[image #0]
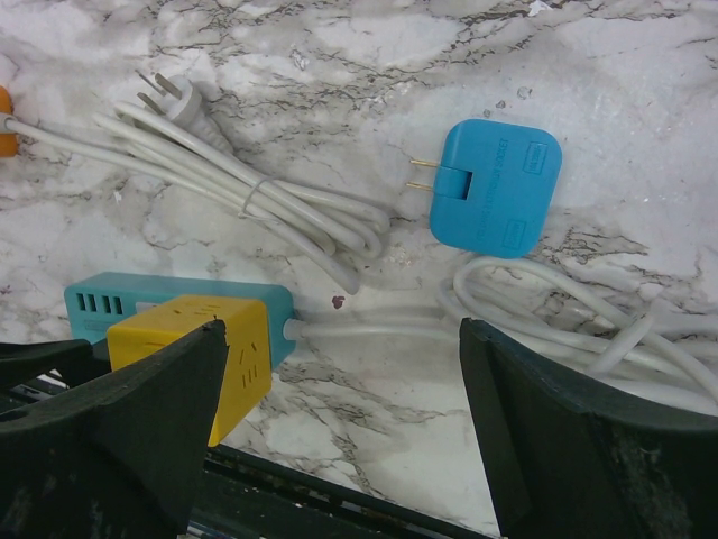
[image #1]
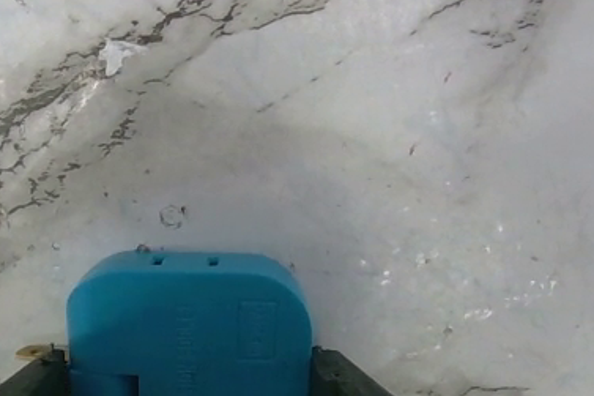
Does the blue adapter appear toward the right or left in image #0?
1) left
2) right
2) right
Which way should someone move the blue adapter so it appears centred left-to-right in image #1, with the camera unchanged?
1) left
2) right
2) right
